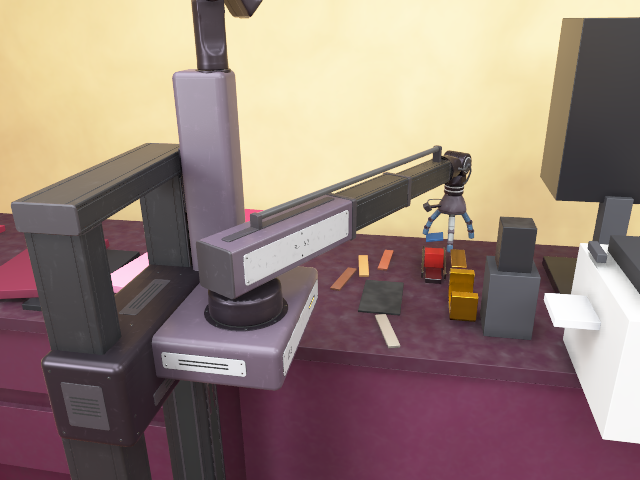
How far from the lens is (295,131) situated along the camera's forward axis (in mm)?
2252

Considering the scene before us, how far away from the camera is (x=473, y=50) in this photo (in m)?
2.01

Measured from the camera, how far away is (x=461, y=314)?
1490 mm

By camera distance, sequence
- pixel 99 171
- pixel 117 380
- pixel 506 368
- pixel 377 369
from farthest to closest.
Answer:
pixel 377 369
pixel 506 368
pixel 99 171
pixel 117 380

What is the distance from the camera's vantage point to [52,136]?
247.5 centimetres

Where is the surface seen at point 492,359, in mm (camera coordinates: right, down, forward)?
(422, 292, 1338)

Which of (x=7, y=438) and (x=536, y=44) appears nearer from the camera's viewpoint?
(x=7, y=438)

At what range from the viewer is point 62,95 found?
2391 mm

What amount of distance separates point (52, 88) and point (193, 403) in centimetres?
170.8

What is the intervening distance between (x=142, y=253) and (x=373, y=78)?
3.577ft

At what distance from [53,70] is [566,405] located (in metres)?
2.32

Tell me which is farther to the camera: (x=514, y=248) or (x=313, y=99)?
(x=313, y=99)

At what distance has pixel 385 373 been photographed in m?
1.42

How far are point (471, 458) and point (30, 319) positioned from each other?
1278mm

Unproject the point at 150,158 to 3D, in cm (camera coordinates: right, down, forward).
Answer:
(-33.1, -15.9, 106.9)

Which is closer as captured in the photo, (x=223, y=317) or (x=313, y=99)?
(x=223, y=317)

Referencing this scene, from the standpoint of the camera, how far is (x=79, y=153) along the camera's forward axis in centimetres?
248.1

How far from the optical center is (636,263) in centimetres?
110.9

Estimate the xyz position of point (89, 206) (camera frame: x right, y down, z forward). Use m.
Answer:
(-0.353, -0.051, 0.839)

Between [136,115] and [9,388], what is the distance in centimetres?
120.7

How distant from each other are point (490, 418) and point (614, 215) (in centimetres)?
67.5

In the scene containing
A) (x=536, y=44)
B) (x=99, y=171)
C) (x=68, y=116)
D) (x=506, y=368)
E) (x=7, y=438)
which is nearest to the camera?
(x=99, y=171)

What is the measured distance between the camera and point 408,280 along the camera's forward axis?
1746 mm
